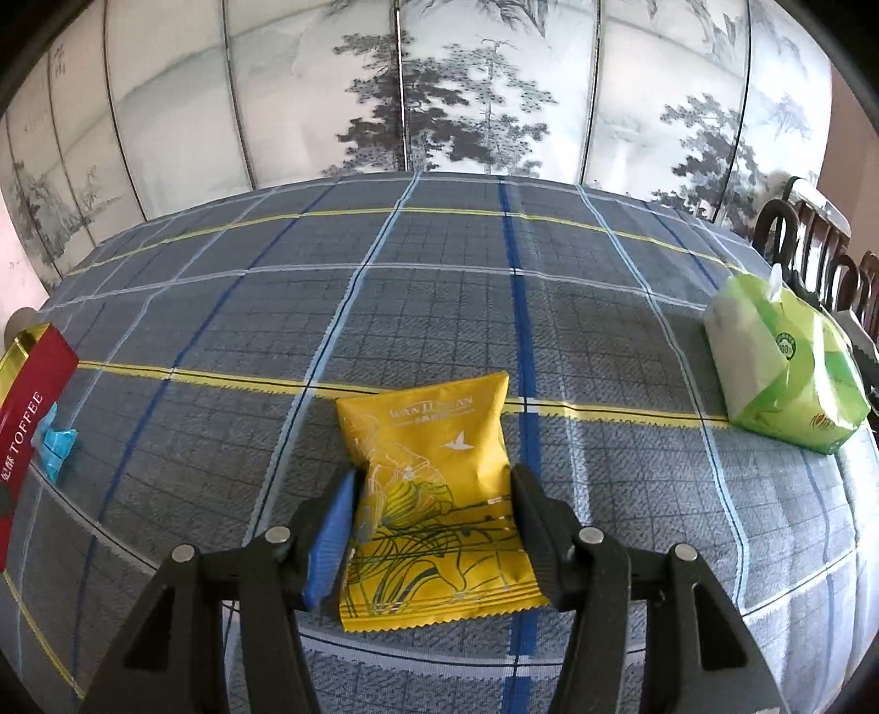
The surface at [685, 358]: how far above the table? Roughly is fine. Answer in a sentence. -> Its height is 0 millimeters.
